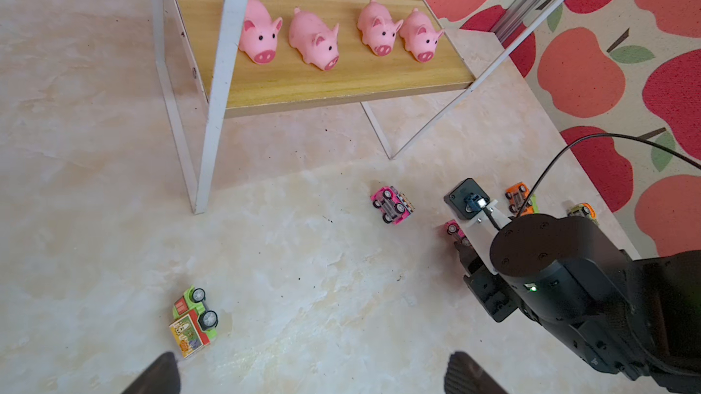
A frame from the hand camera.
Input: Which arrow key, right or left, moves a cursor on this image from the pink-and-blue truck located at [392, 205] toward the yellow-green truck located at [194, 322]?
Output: left
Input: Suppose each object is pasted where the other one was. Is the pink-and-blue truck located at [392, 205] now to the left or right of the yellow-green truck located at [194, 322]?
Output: left
